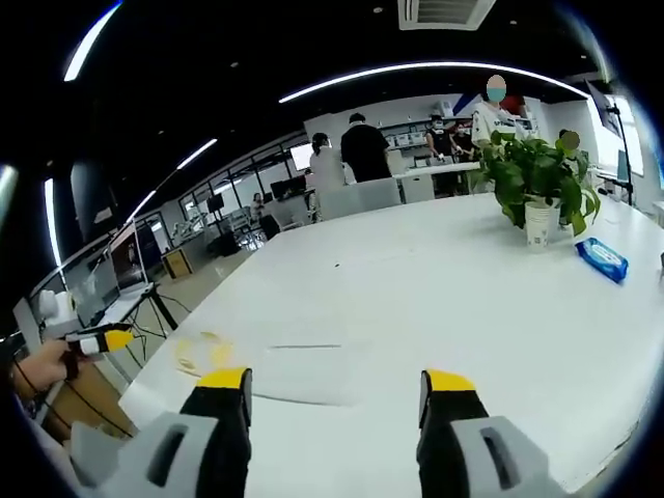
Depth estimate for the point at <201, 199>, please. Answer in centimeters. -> Roughly 498.9 cm
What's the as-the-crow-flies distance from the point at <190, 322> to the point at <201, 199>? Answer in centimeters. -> Roughly 576.5 cm
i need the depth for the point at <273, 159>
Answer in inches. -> Roughly 185.5 in
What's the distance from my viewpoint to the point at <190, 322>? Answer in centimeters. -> Roughly 55.8 cm
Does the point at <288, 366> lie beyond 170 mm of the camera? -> Yes
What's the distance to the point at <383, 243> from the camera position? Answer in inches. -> Roughly 25.7 in
